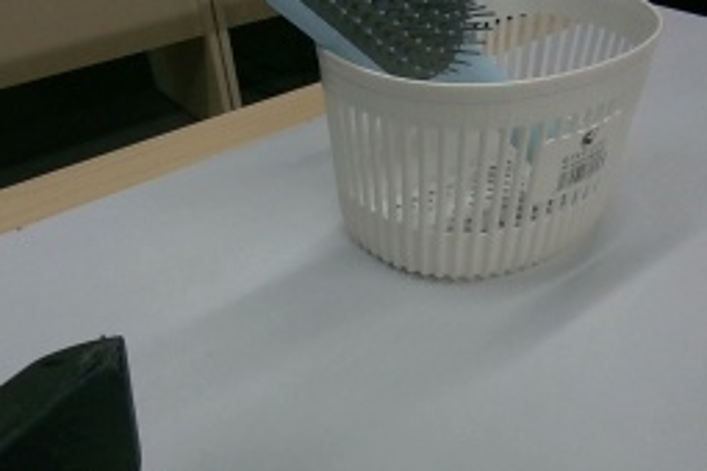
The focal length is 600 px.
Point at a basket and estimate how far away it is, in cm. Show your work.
Location: (475, 164)
Opposite edges: (334, 150), (634, 109)
Span in pixels = sqrt((634 - 334)^2 + (150 - 109)^2) = 303 px
True span ≈ 13.5 cm
Depth = focal length * true span / span in pixels = 600 * 13.5 / 303 = 26.7 cm
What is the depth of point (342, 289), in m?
0.296
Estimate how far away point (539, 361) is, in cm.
25.8
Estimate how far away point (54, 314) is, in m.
0.288
